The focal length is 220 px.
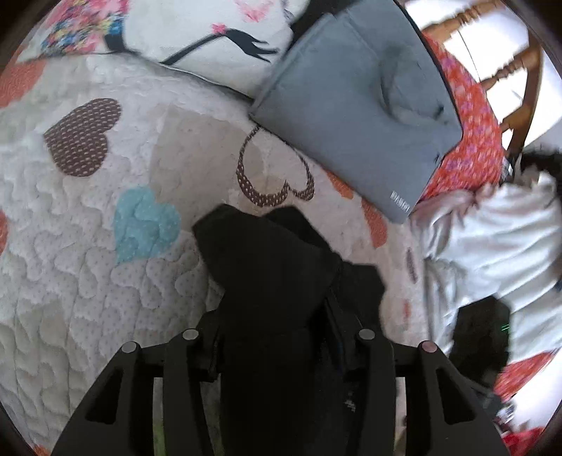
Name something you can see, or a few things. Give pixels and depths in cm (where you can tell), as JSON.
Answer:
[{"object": "heart-patterned quilt", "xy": [87, 245]}, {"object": "black pants", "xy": [281, 280], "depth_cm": 11.7}, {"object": "grey laptop sleeve", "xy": [355, 105], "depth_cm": 23.7}]

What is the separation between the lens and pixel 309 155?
27.4cm

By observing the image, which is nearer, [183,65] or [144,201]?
[144,201]

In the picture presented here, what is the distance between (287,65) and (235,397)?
0.963ft

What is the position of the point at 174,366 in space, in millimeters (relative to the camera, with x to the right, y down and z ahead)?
(-36, 45, 58)

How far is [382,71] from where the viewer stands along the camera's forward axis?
0.668 ft

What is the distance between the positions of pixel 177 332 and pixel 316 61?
0.968 feet

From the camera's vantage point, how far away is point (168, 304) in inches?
4.65

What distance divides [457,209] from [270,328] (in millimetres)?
621

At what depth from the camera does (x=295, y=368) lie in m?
0.10

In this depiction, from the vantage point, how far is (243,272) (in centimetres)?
11.5

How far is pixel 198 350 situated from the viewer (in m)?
0.07

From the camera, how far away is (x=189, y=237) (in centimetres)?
14.4

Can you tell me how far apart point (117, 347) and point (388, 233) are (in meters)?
0.42

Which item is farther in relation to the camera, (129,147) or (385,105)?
(385,105)

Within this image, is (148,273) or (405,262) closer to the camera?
(148,273)

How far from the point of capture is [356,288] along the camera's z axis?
164 mm

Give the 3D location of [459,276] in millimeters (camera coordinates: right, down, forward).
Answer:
(486, 109, 425)
